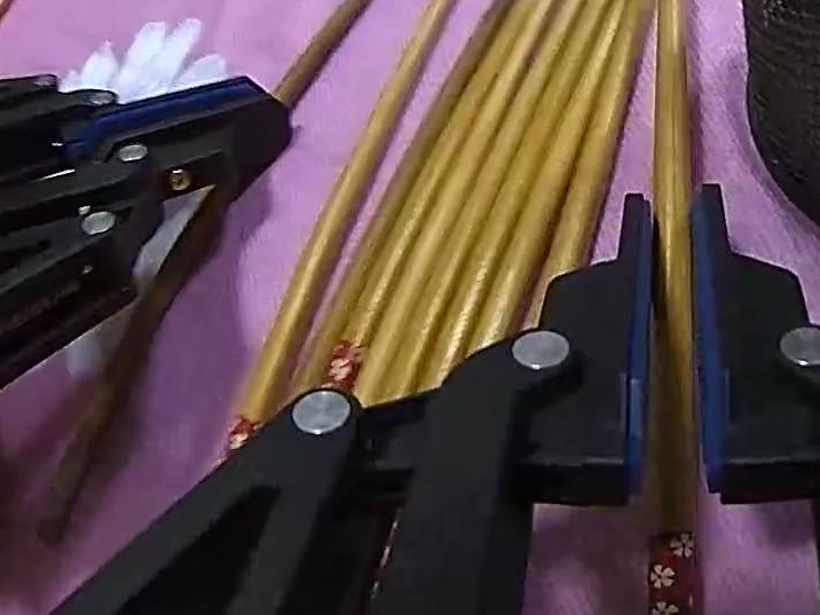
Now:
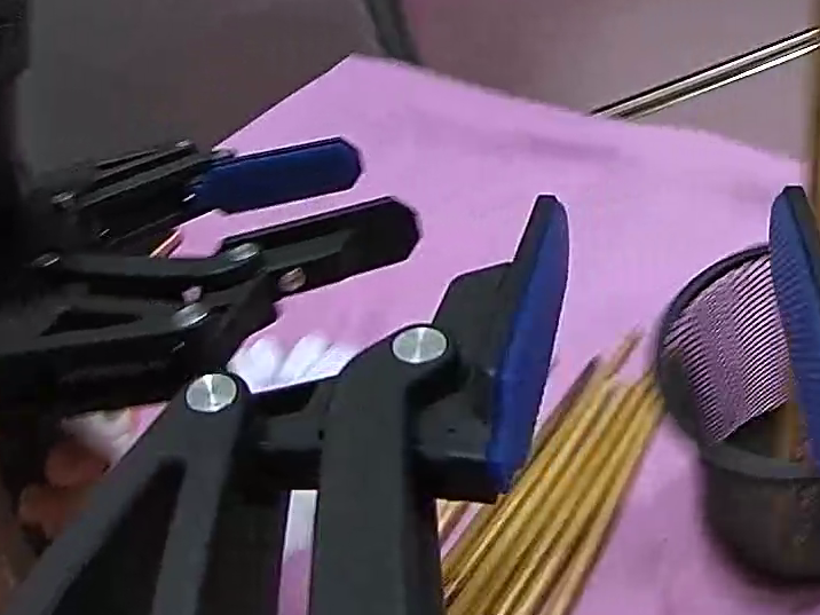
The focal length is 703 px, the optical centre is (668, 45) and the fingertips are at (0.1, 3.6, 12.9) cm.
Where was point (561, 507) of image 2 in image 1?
[515, 166]
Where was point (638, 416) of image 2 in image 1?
[625, 10]
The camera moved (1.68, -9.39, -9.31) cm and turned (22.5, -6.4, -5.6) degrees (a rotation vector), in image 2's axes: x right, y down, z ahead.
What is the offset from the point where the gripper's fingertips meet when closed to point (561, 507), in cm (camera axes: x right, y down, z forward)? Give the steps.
In image 1: (515, 166)
Lens distortion: too large to triangulate
Estimated depth ~ 22.2 cm
Right of the camera ~ -4.0 cm
Down from the camera ~ 17.5 cm
From the fingertips = (right, down, depth) - fingertips = (-4.0, 17.5, 22.2) - (0.1, 3.6, 12.9) = (-4.1, 13.9, 9.3) cm
Between the fingers? no
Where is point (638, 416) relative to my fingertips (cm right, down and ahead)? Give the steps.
In image 1: (625, 10)
Lens distortion: too large to triangulate
Estimated depth ~ 25.9 cm
Right of the camera ~ -1.2 cm
Down from the camera ~ 15.1 cm
From the fingertips = (right, down, depth) - fingertips = (-1.2, 15.1, 25.9) - (0.1, 3.6, 12.9) = (-1.3, 11.5, 13.0) cm
Between the fingers? no
